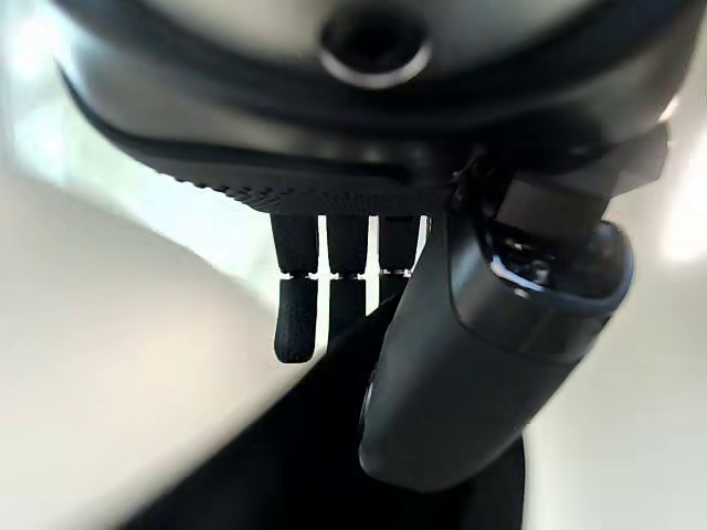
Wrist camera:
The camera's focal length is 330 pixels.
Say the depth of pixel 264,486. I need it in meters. Around 0.072 metres.
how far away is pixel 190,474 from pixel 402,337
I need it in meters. Around 0.055 metres.
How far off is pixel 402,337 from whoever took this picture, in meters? Around 0.067 metres.
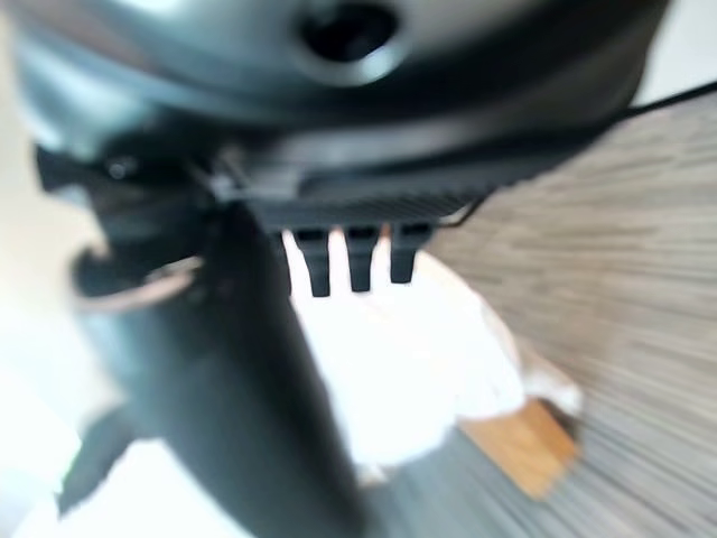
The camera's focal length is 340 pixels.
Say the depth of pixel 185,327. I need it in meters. Around 0.060 metres.
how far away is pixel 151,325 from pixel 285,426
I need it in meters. Around 0.043 metres.
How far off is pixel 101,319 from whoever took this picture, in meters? Around 0.053 metres.
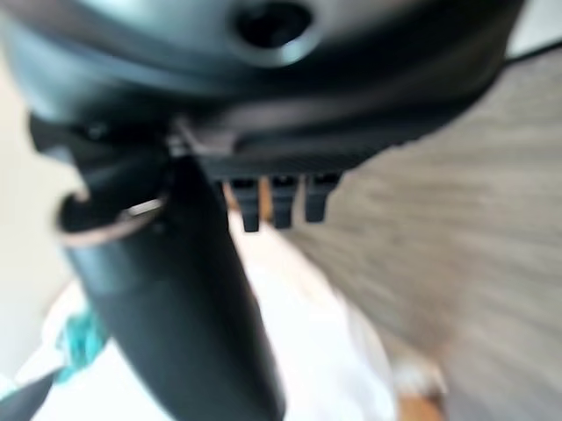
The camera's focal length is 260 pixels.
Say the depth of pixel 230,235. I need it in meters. Around 0.068 metres.
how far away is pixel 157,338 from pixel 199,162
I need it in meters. Around 0.042 metres.
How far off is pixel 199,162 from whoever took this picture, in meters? Around 0.065 metres.
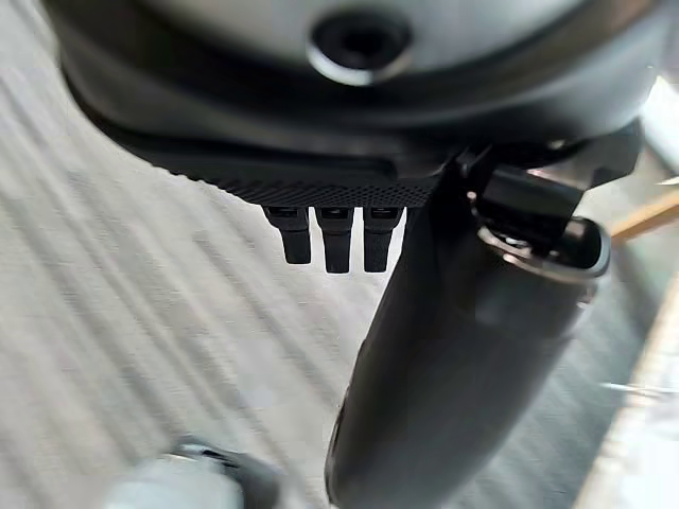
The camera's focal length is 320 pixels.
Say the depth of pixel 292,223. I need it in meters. Around 0.143 metres.
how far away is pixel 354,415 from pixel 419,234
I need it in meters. Around 0.055 metres.
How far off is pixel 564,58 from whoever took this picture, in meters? Around 0.042 metres.
